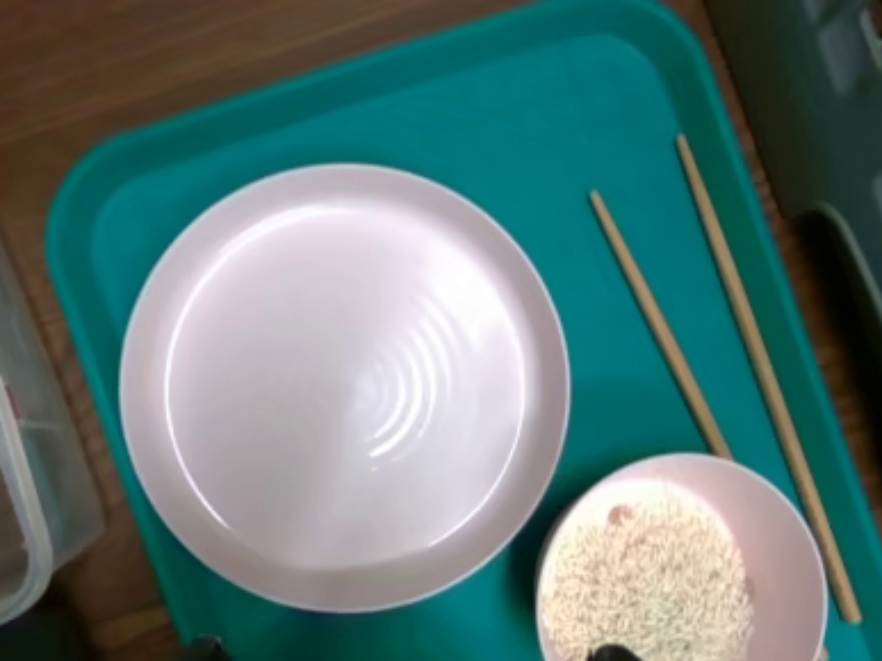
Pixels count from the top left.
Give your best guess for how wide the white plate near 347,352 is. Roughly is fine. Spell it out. One hundred eighty-five millimetres.
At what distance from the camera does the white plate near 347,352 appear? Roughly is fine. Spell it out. Three hundred twenty-four millimetres.
